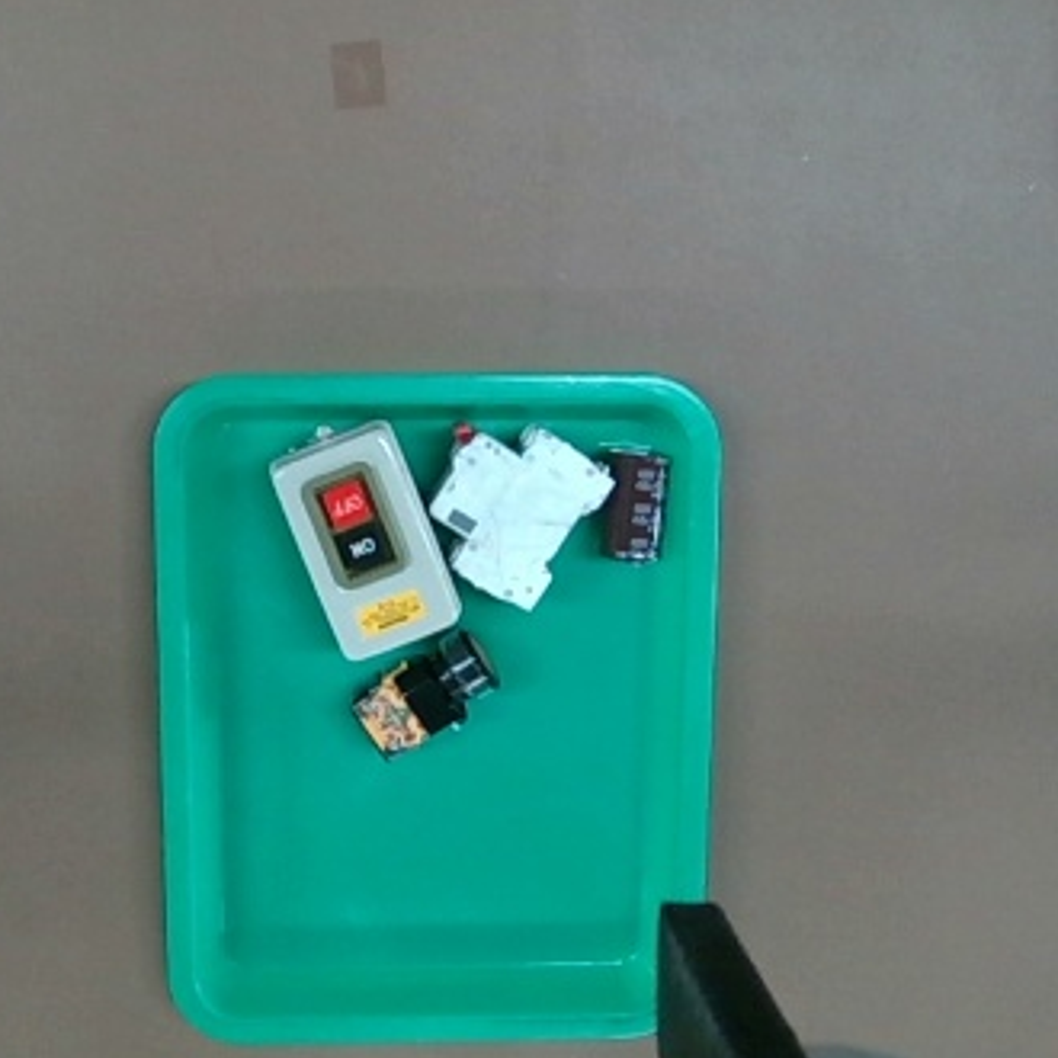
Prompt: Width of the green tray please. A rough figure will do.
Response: It's about 267 millimetres across.

